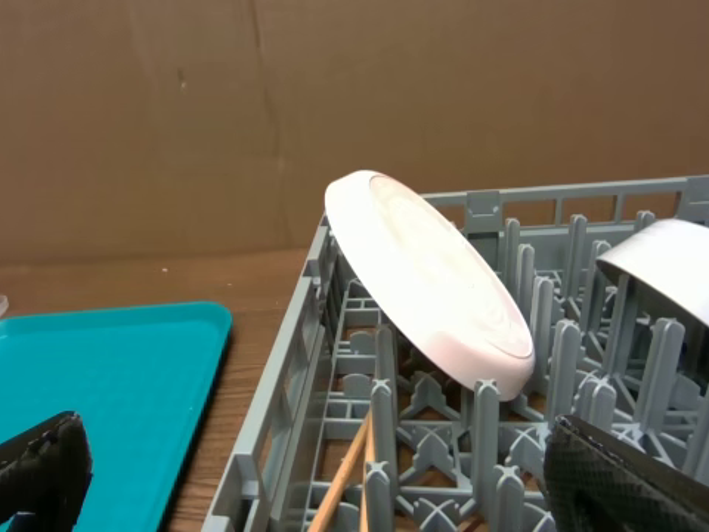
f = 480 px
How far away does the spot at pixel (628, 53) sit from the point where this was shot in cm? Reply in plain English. Along the camera's viewing axis, the spot at pixel (628, 53) is 53.3 cm out.
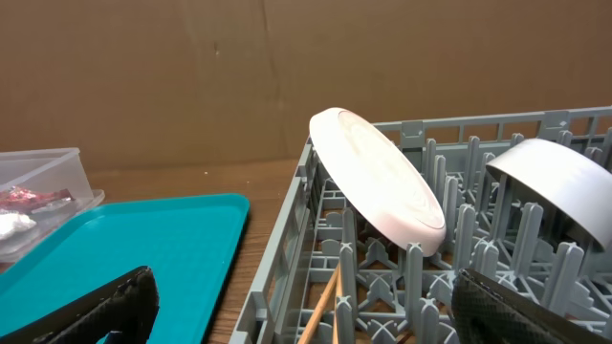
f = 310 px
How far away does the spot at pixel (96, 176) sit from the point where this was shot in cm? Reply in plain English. Along the camera's viewing axis, the spot at pixel (96, 176) is 70.2 cm out.
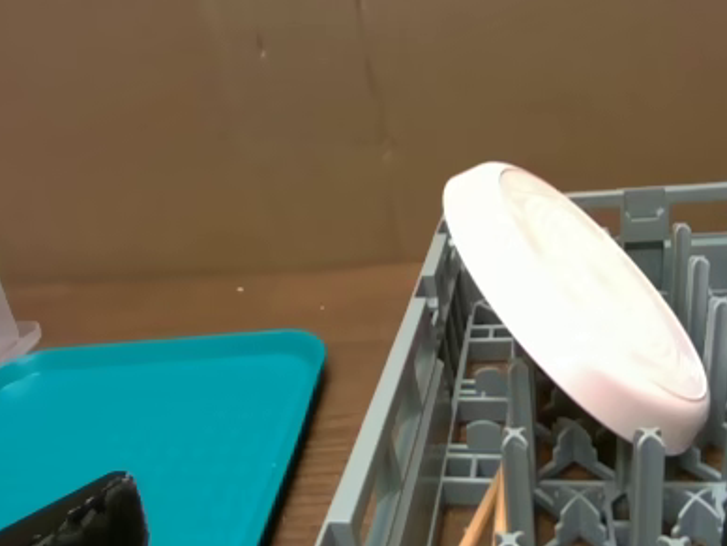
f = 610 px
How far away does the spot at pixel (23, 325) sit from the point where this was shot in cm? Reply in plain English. Along the camera's viewing axis, the spot at pixel (23, 325) is 63.2 cm out.
